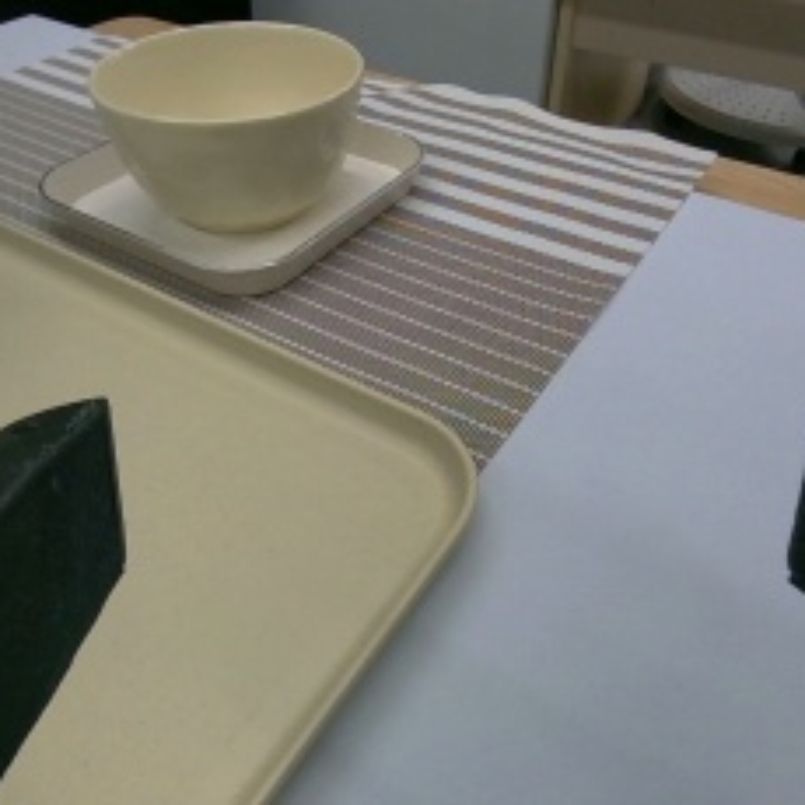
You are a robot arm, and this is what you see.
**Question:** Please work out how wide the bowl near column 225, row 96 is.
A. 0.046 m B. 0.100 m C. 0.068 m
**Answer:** B.

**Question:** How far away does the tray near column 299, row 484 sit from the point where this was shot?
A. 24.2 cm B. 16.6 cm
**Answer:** A.

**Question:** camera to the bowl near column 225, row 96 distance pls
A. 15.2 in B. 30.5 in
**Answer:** A.

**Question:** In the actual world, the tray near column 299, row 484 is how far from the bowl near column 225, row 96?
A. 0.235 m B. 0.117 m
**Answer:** A.

